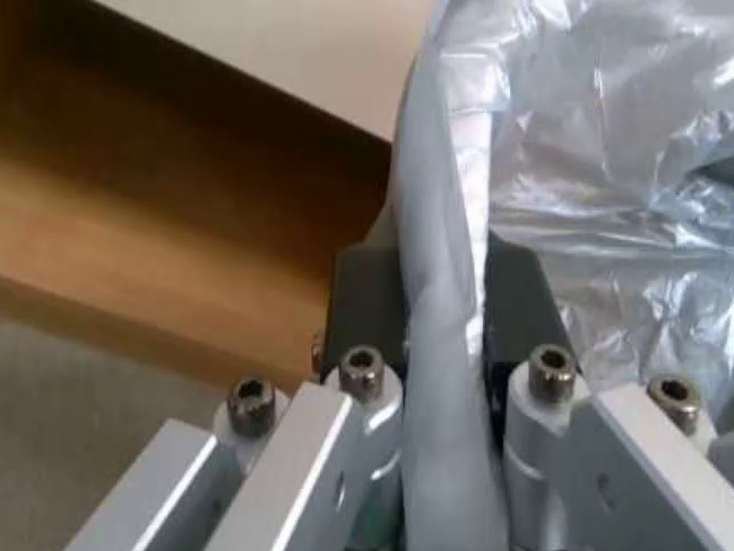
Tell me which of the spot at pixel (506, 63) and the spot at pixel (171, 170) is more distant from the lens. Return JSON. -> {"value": "spot at pixel (171, 170)"}
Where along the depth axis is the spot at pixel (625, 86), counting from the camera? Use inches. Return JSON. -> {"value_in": 6.4}
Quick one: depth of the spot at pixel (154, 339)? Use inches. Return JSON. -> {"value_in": 18.2}
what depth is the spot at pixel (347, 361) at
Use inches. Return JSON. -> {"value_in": 3.9}
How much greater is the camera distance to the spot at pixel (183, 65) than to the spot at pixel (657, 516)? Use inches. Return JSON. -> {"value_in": 20.2}
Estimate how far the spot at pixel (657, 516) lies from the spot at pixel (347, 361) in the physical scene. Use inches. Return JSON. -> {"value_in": 2.0}
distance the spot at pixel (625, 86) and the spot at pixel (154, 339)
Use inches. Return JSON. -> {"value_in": 15.8}
